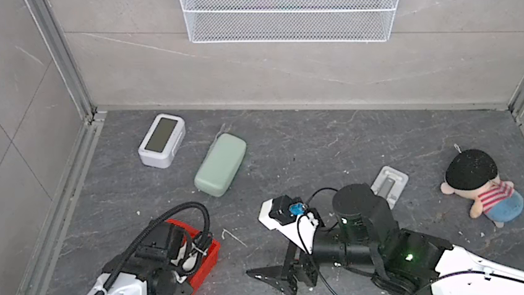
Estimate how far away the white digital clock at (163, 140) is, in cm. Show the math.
Edge pixels: (150, 166), (176, 114)
Physical size ≈ 14.7 cm
Size in the image = √((176 − 150)² + (166 − 114)²) = 58 px
Focal length ≈ 450 px
Depth = focal length × physical size ÷ size in the image = 450 × 14.7 ÷ 58 = 114.1 cm
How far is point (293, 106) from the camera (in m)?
1.264
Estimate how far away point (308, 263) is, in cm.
64.9
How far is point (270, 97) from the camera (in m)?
1.254
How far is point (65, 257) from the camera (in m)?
0.962
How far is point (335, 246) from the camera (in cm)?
63.5
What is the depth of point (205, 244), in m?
0.810
